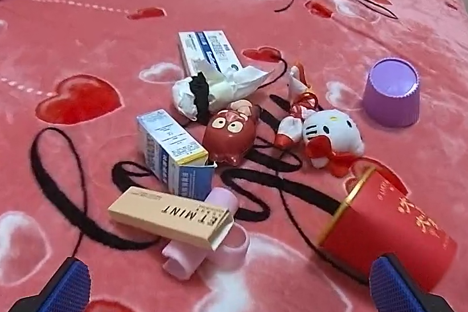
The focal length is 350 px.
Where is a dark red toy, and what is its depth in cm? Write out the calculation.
Pixel: (232, 135)
Endpoints: (209, 121), (253, 142)
Size in the image = sqrt((253 - 209)^2 + (142 - 121)^2) = 49 px
Real size: about 4.0 cm
Depth = focal length * real size / size in the image = 350 * 4.0 / 49 = 28.6 cm
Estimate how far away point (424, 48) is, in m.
0.505
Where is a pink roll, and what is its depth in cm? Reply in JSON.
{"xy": [185, 261], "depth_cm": 20.7}
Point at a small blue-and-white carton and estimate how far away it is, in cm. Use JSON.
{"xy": [171, 152], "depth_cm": 24.4}
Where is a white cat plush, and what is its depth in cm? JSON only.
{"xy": [329, 132], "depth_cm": 28.9}
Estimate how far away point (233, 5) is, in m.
0.534
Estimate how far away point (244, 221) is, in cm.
25.5
